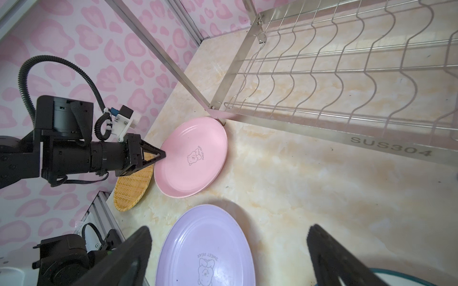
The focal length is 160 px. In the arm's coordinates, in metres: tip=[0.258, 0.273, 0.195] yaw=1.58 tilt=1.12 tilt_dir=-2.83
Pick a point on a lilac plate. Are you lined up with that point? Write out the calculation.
Lilac plate: at (205, 253)
Where the gripper would land if lowered straight down: (294, 244)
Offset right in the picture ≈ -0.155 m
Offset up in the picture ≈ -0.010 m
Picture right, in the arm's axes = (cos(yaw), sin(yaw)) = (cos(1.58), sin(1.58)) = (-0.009, 1.000)
Picture up, in the arm's axes = (-sin(yaw), cos(yaw)) = (-1.000, -0.009)
Move = offset right * picture right + offset up * picture up = -0.155 * (-0.009, 1.000) + (-0.010) * (-1.000, -0.009) = (0.011, -0.155) m
New position = tip + move = (0.258, 0.273) + (0.011, -0.155) = (0.269, 0.118) m
Length of the move = sqrt(0.011^2 + (-0.155)^2) = 0.155 m
Lined up (within 0.02 m)? 0.155 >= 0.02, so no
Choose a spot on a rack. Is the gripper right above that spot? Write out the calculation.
Rack: at (342, 72)
Where the gripper would land if lowered straight down: (294, 244)
Offset right in the picture ≈ 0.143 m
Offset up in the picture ≈ 0.249 m
Picture right, in the arm's axes = (cos(yaw), sin(yaw)) = (cos(1.58), sin(1.58)) = (-0.009, 1.000)
Picture up, in the arm's axes = (-sin(yaw), cos(yaw)) = (-1.000, -0.009)
Move = offset right * picture right + offset up * picture up = 0.143 * (-0.009, 1.000) + 0.249 * (-1.000, -0.009) = (-0.250, 0.141) m
New position = tip + move = (0.258, 0.273) + (-0.250, 0.141) = (0.008, 0.414) m
Length of the move = sqrt((-0.250)^2 + 0.141^2) = 0.287 m
Lined up (within 0.02 m)? 0.287 >= 0.02, so no
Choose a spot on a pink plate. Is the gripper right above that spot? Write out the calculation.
Pink plate: at (194, 147)
Where the gripper would land if lowered straight down: (294, 244)
Offset right in the picture ≈ -0.206 m
Offset up in the picture ≈ 0.213 m
Picture right, in the arm's axes = (cos(yaw), sin(yaw)) = (cos(1.58), sin(1.58)) = (-0.009, 1.000)
Picture up, in the arm's axes = (-sin(yaw), cos(yaw)) = (-1.000, -0.009)
Move = offset right * picture right + offset up * picture up = -0.206 * (-0.009, 1.000) + 0.213 * (-1.000, -0.009) = (-0.211, -0.208) m
New position = tip + move = (0.258, 0.273) + (-0.211, -0.208) = (0.047, 0.065) m
Length of the move = sqrt((-0.211)^2 + (-0.208)^2) = 0.296 m
Lined up (within 0.02 m)? 0.296 >= 0.02, so no
